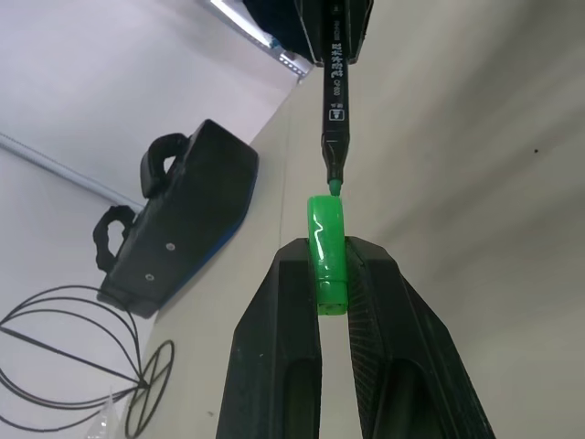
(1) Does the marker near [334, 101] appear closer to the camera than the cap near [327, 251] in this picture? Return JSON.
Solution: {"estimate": false}
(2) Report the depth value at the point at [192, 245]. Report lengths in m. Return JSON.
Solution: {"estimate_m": 0.523}
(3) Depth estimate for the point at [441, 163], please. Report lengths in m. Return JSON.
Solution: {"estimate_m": 0.218}
